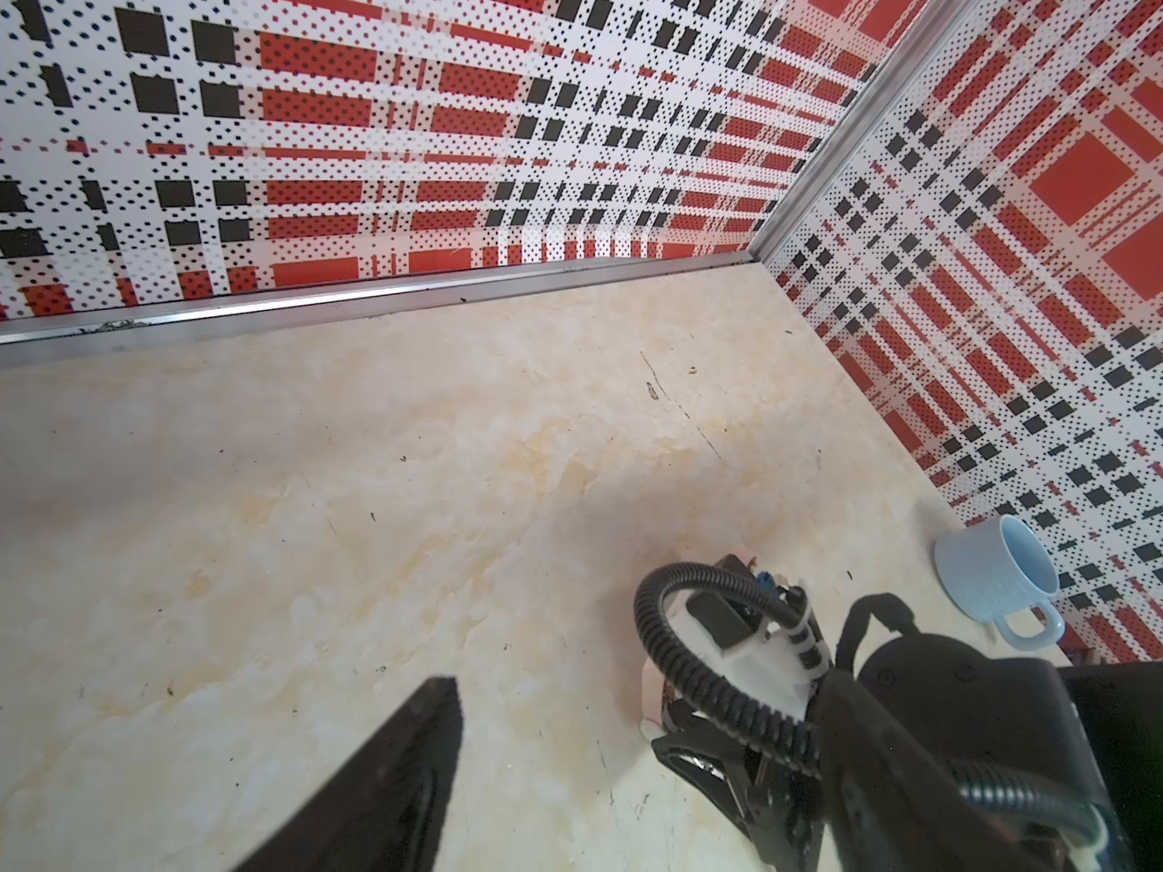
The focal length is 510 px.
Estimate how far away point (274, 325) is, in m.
0.402
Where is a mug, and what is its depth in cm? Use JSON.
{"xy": [994, 564], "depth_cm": 57.1}
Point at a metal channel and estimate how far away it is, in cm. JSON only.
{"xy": [949, 5], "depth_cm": 63.7}
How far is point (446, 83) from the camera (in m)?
0.390
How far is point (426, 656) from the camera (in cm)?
33.1
